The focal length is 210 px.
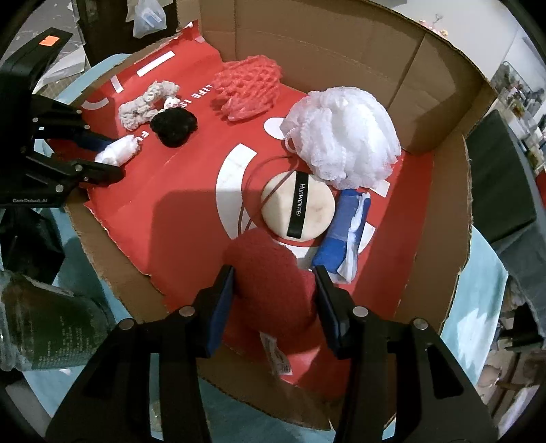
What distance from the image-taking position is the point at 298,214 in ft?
0.466

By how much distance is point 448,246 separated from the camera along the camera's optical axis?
8.7 cm

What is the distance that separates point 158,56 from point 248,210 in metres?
0.247

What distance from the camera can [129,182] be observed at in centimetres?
15.5

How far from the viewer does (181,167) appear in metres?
0.164

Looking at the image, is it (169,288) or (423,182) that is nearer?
(169,288)

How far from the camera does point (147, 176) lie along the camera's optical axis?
0.159m

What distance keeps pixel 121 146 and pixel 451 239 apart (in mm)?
259

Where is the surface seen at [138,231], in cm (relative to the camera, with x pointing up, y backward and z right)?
(-1.1, -13.6, -10.1)

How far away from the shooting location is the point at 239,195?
6.20 inches

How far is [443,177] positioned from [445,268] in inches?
3.57

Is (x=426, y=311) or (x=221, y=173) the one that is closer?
(x=426, y=311)

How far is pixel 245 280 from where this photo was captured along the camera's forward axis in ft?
0.347

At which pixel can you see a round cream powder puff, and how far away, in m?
(297, 203), 0.145 m

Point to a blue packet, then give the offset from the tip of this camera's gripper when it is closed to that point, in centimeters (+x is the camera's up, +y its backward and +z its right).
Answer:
(341,235), offset (2.4, -0.5, 4.5)

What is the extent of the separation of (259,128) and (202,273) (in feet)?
0.456

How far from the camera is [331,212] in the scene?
14.3cm

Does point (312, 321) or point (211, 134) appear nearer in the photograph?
point (312, 321)

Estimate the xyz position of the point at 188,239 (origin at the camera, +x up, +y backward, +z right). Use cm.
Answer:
(-1.5, -14.0, -5.8)
